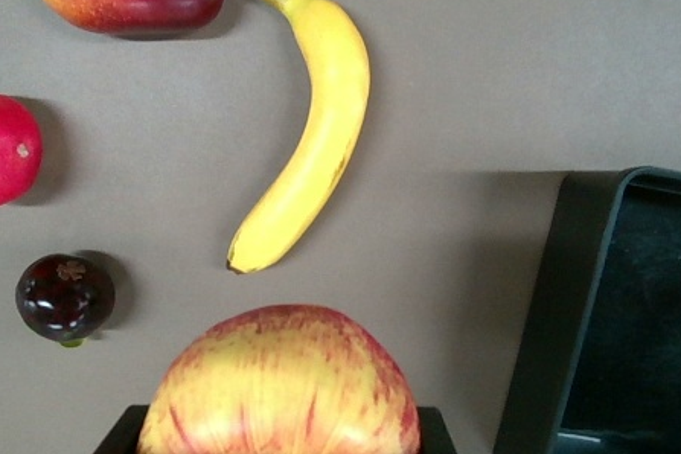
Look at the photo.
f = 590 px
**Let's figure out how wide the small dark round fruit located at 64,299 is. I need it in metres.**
roughly 0.061 m

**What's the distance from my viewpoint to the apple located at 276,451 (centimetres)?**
roughly 11.5 cm

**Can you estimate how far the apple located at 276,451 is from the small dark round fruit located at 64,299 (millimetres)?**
roughly 307 mm

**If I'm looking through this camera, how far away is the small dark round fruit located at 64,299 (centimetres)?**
roughly 37.9 cm

